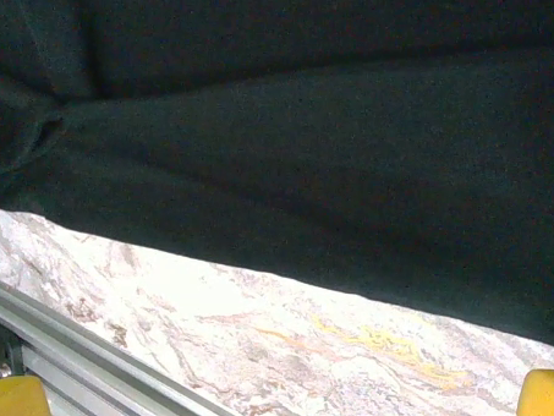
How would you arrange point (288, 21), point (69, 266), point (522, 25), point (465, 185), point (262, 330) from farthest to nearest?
point (69, 266)
point (262, 330)
point (288, 21)
point (465, 185)
point (522, 25)

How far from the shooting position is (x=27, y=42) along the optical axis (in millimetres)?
309

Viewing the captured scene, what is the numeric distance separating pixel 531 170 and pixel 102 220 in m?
0.242

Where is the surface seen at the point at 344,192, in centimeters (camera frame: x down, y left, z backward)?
(-0.7, -2.9, -20.7)

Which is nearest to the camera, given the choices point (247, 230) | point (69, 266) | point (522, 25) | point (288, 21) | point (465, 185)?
point (522, 25)

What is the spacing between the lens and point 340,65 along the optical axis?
198 millimetres

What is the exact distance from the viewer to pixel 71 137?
1.009ft

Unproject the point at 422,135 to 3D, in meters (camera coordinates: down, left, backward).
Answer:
(-0.028, -0.056, -0.185)

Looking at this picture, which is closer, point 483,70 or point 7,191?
point 483,70

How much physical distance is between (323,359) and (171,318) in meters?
0.110

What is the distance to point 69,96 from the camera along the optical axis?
0.975ft

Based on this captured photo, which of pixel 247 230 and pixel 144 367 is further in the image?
pixel 144 367

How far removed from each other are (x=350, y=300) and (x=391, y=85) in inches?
3.95

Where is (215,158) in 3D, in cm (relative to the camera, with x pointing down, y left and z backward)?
(-2.5, 3.1, -24.4)

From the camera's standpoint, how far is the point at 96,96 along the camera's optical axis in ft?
0.939

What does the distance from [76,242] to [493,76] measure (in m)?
0.295

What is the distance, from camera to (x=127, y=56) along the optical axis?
26.4 cm

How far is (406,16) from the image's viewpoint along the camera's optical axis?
7.06 inches

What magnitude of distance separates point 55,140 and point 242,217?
0.159 metres

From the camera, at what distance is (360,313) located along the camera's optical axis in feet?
0.736

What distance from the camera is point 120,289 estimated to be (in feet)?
1.076

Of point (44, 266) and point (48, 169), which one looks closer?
point (48, 169)

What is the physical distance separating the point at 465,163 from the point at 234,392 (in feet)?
0.632
